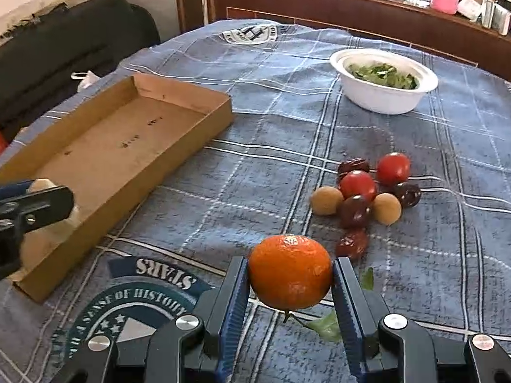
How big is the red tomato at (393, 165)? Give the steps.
Physical size ≈ 3.0 cm
Endpoints: (393, 152), (393, 184)
Apparent size = 184 − 152 = 32 px
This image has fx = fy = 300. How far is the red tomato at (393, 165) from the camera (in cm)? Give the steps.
Depth = focal length × physical size ÷ apparent size = 300 × 3.0 ÷ 32 = 28.1 cm
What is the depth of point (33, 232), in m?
0.229
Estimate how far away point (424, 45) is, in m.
0.720
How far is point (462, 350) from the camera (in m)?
0.067
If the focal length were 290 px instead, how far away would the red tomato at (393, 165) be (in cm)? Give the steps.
Depth = focal length × physical size ÷ apparent size = 290 × 3.0 ÷ 32 = 27.2 cm
